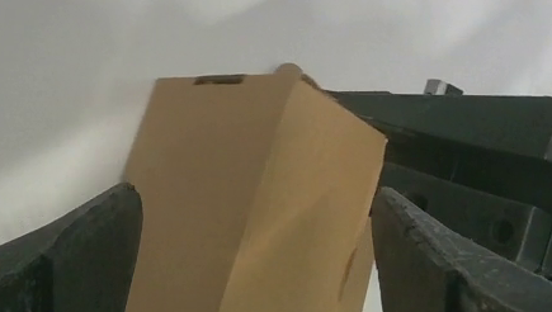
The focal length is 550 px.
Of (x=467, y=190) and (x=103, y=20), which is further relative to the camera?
(x=103, y=20)

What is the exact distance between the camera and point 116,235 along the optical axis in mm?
127

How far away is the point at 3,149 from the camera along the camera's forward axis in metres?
0.21

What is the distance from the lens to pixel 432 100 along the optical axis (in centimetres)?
20.7

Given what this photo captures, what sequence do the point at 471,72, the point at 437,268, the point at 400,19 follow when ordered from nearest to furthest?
the point at 437,268 < the point at 400,19 < the point at 471,72

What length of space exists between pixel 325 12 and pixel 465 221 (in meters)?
0.17

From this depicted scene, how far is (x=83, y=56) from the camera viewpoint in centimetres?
22.5

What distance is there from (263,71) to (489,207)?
14.6cm

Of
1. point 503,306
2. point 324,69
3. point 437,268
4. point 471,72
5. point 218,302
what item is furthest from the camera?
point 471,72

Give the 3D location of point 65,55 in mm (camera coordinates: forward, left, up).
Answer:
(220, 85, 41)

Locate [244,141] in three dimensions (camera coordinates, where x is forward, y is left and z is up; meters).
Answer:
(0.182, 0.010, 0.005)

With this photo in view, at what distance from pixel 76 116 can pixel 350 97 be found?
0.369ft

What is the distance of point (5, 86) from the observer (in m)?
0.20

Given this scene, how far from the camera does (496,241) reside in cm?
18.5

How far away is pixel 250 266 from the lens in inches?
6.66

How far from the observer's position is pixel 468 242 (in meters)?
0.10

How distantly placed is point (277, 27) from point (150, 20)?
0.08 meters

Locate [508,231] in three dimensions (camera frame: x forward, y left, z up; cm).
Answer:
(18.3, -7.8, -2.5)

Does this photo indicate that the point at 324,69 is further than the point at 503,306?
Yes

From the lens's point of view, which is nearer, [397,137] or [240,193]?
[240,193]

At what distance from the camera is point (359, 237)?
0.20 meters

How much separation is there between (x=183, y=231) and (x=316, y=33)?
17.6 cm

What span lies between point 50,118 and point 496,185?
0.17 meters
